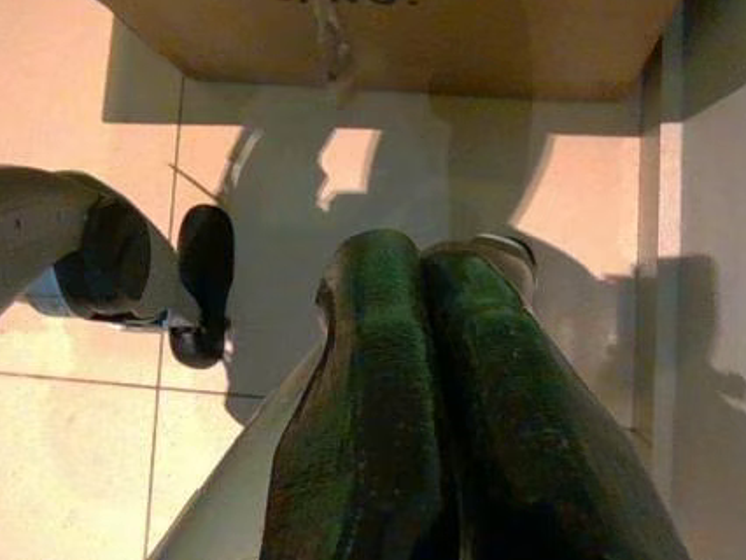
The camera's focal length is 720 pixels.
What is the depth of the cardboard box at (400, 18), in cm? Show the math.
Real span: about 41.8 cm
Opposite edges: (126, 25), (671, 13)
Span in pixels = sqrt((671 - 126)^2 + (25 - 13)^2) = 545 px
Distance = focal length * real span / span in pixels = 720 * 41.8 / 545 = 55.2 cm
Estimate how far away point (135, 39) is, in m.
0.746
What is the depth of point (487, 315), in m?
0.074
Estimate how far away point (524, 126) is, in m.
0.670
